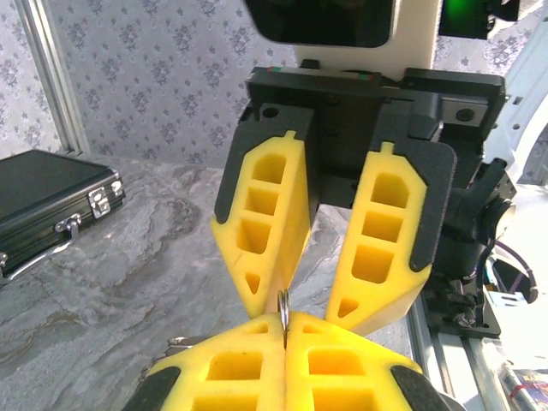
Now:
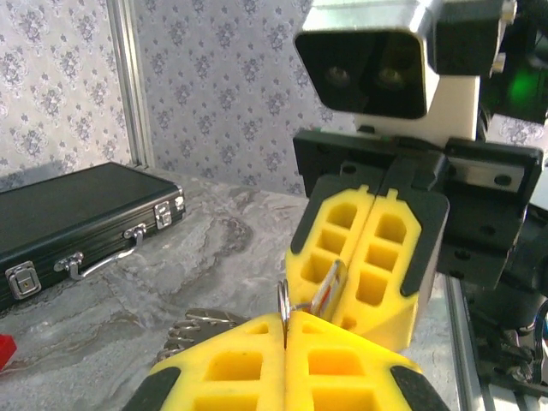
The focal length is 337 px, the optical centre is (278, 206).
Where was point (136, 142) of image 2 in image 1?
[65, 126]
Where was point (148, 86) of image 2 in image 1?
[69, 61]
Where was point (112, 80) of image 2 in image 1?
[24, 55]
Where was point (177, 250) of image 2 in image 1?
[120, 239]
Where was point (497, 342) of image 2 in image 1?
[443, 294]
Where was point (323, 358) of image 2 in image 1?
on the gripper
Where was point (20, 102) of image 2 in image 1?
out of view
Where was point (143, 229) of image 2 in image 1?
[77, 219]
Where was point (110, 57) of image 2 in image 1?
[16, 29]
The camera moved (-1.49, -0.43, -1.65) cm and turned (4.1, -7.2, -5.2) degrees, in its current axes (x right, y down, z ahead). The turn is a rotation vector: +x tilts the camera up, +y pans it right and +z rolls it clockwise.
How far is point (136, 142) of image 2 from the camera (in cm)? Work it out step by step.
Same point in image 1: (65, 126)
Lens distortion: small
Without the rotation = (65, 126) rotated by (-4.1, 7.2, 5.2) degrees = (129, 140)
Parallax in x = 129 − 136 = -7 px, too small to triangulate
Depth by eye ≈ 85.4 cm
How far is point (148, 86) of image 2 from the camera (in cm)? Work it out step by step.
Same point in image 1: (69, 61)
Lens distortion: small
Without the rotation = (69, 61) rotated by (-4.1, 7.2, 5.2) degrees = (140, 82)
Parallax in x = 140 − 148 = -8 px, too small to triangulate
Depth by eye ≈ 80.5 cm
